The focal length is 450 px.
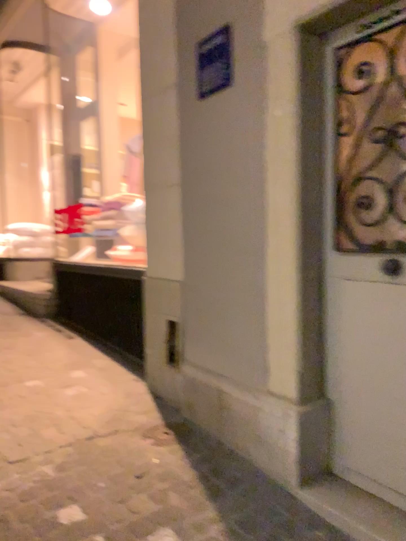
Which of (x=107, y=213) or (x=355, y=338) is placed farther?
(x=107, y=213)

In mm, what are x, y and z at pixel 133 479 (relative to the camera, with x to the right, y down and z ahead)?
(-286, 894, 1882)

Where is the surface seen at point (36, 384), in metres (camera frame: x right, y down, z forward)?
(-1.01, 0.73, 2.76)

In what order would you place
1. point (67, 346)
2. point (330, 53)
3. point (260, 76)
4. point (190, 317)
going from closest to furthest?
point (330, 53), point (260, 76), point (190, 317), point (67, 346)

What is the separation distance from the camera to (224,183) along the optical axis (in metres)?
2.17

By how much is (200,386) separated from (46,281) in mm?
2471

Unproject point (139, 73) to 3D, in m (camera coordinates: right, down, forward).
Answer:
(-0.35, -1.08, 2.57)

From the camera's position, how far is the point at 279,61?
1.84 m

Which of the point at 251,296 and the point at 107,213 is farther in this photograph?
the point at 107,213

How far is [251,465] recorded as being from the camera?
201 cm

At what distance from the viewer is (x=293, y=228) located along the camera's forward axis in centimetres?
188

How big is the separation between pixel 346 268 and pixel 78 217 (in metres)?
2.94

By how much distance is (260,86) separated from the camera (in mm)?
1966

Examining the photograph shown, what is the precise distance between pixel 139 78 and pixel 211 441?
1.99m

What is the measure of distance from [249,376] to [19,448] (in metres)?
1.12

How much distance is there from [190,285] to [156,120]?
0.93m

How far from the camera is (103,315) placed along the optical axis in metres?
3.70

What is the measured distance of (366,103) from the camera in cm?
167

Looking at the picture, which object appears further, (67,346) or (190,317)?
(67,346)

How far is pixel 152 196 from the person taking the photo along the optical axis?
8.36ft

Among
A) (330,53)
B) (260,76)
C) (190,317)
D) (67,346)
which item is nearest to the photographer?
(330,53)

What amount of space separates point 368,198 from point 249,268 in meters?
0.60

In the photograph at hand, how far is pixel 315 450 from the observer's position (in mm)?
1901
